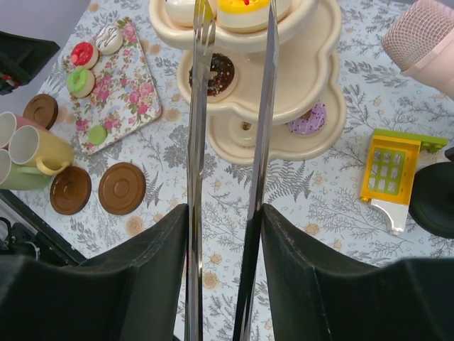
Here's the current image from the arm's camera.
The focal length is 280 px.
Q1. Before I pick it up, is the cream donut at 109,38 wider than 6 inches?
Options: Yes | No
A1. No

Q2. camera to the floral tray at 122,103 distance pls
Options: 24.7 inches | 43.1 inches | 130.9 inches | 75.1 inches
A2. 24.7 inches

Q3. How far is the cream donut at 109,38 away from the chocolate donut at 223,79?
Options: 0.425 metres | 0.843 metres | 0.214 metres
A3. 0.425 metres

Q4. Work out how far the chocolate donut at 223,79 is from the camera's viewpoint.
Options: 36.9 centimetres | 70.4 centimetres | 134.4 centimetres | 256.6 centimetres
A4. 36.9 centimetres

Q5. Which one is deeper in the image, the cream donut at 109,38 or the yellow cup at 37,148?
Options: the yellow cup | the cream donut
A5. the cream donut

